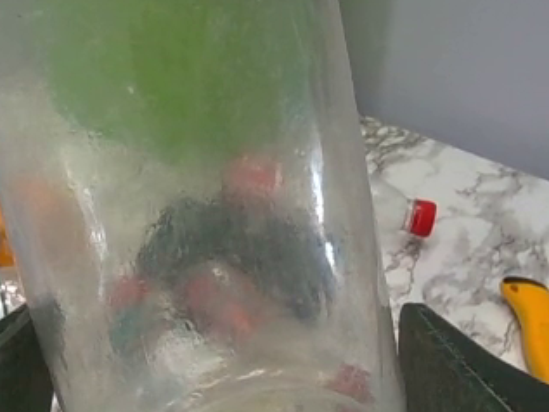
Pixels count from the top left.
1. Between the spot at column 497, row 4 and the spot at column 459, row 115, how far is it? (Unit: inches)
About 5.2 in
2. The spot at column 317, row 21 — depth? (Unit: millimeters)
About 115 mm
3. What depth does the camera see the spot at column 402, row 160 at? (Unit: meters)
About 0.744 m
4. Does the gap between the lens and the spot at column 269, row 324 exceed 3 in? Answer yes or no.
Yes
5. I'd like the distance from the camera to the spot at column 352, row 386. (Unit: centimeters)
About 12.2 cm
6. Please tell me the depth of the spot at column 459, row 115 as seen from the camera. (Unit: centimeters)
About 80.4 cm
